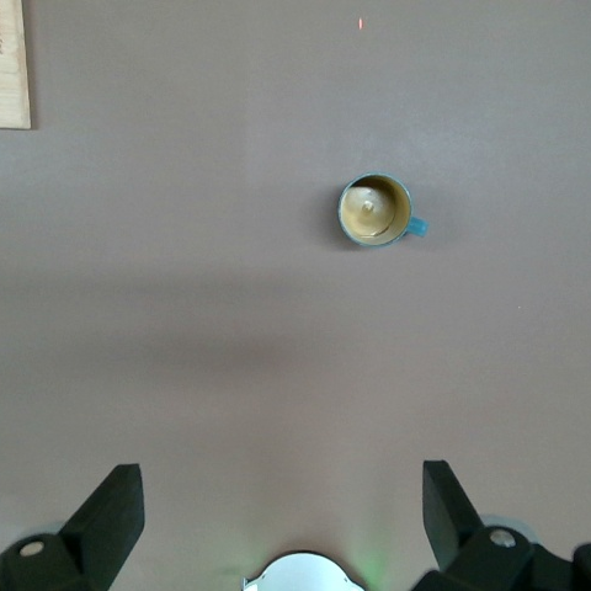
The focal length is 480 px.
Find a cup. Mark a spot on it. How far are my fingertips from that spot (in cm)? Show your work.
Where the fingertips would meet: pixel (283, 470), depth ≈ 16.4 cm
Cup: pixel (376, 203), depth ≈ 61.7 cm
Forward = object depth − fingertip depth = 61.7 − 16.4 = 45.3 cm
Right of the fingertips ≈ 9.0 cm
Down from the fingertips ≈ -18.1 cm
Total distance = √(forward² + right² + down²) = √(45.3² + 9.0² + (-18.1)²) = 49.6 cm
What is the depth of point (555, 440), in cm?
67.6
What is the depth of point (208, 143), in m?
0.611
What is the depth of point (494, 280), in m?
0.634
